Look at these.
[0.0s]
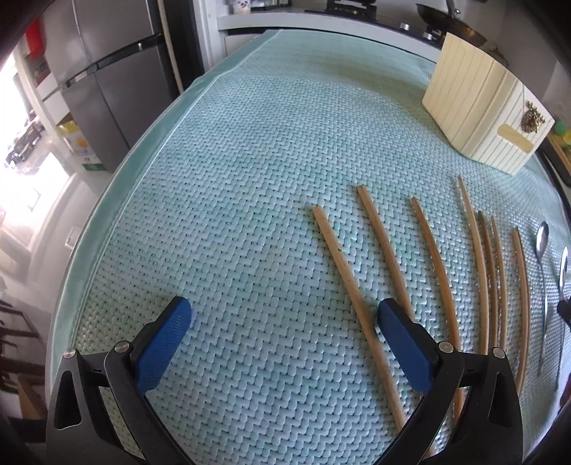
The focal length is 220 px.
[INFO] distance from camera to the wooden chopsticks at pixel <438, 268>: 11.7 centimeters
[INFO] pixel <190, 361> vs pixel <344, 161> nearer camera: pixel <190, 361>
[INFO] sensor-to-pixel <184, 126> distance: 18.2 centimeters
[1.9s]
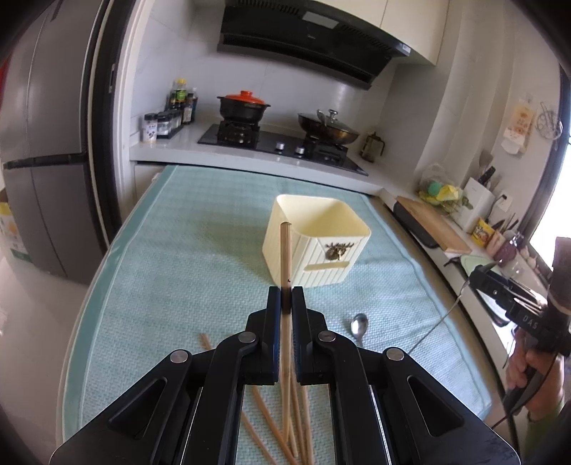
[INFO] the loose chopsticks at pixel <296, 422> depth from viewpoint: 20.8 centimeters
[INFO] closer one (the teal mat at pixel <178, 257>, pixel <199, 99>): the teal mat at pixel <178, 257>
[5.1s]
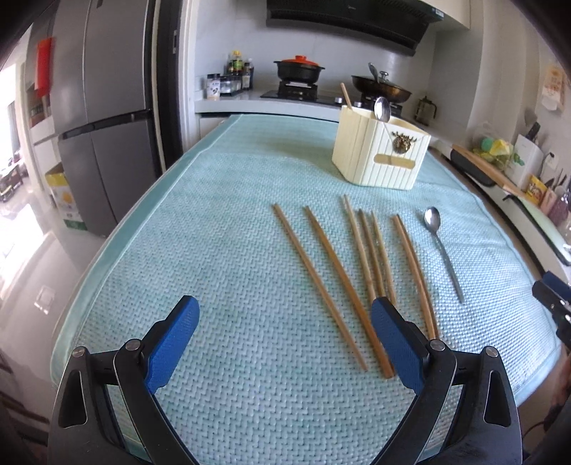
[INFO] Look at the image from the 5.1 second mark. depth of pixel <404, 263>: 23.8 centimeters
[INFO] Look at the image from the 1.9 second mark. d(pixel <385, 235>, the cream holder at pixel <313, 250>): 42.7 centimeters
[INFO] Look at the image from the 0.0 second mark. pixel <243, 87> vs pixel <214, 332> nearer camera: pixel <214, 332>
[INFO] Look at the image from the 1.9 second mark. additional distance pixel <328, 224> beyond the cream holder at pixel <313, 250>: 12.7 centimeters
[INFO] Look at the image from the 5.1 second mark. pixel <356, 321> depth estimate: 18.0 centimeters
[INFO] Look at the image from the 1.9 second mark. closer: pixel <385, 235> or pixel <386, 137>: pixel <385, 235>
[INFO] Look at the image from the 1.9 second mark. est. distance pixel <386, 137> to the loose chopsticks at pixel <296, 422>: 140.3 centimeters
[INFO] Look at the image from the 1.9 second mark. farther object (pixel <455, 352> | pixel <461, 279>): pixel <461, 279>
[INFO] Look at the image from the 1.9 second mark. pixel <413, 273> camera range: 52.9 centimeters
